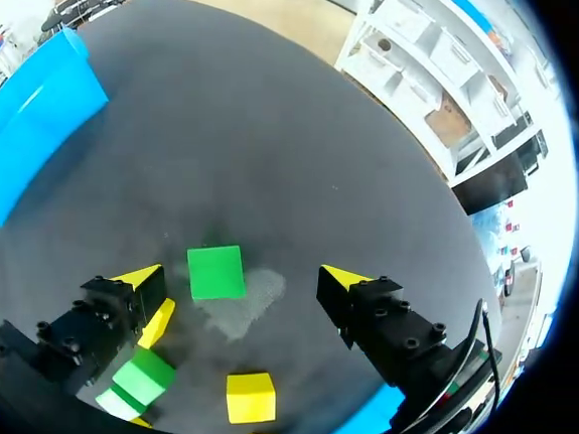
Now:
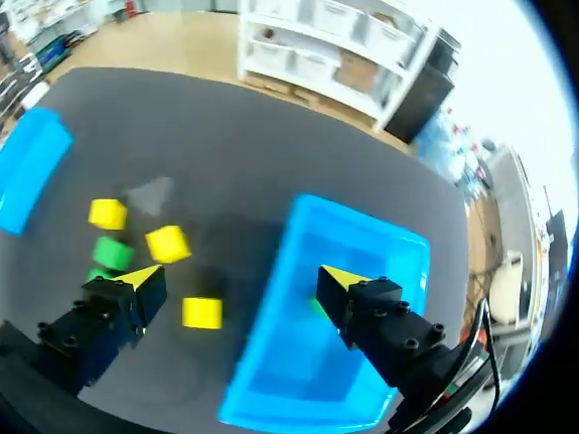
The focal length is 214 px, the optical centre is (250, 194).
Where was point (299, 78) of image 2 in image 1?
[393, 101]
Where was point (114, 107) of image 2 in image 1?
[197, 60]
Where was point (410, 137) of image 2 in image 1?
[469, 211]
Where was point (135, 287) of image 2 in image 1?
on the gripper
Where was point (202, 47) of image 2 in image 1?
[299, 27]
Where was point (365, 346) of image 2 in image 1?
on the gripper
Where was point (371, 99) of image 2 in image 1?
[450, 156]
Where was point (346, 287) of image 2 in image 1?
on the gripper
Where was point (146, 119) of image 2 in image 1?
[257, 111]
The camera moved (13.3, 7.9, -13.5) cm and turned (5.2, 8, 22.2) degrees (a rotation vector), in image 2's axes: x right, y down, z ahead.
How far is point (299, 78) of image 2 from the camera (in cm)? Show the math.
Match in image 1: (393, 101)
Lens distortion: too large to triangulate
Depth: about 127.2 cm
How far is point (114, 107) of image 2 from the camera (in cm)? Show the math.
Match in image 1: (197, 60)
Lens distortion: too large to triangulate
Depth: about 32.9 cm
